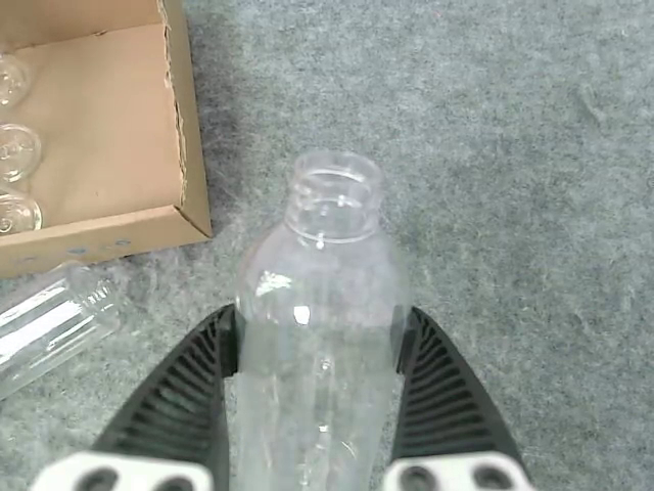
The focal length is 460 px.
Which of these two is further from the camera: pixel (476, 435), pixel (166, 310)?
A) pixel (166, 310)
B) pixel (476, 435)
A
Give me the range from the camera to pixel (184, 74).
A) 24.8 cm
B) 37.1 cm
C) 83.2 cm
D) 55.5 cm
A
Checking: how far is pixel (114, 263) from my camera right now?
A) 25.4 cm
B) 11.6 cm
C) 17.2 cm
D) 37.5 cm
A
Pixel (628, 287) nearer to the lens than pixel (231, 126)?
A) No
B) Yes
B
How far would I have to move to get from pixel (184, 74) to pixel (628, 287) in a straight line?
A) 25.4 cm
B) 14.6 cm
A
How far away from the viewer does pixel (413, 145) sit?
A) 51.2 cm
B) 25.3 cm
B
